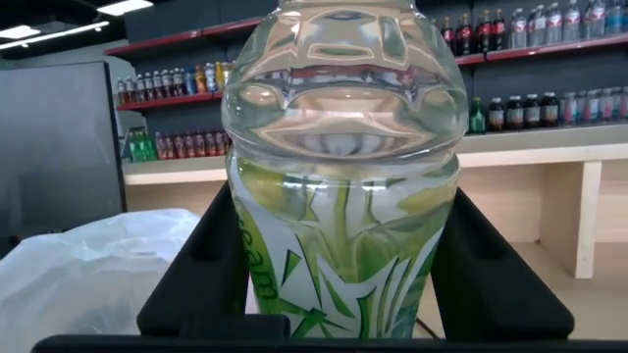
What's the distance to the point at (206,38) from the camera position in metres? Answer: 1.77 m
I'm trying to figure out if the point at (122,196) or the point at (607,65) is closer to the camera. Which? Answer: the point at (122,196)
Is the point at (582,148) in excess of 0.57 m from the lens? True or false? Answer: false
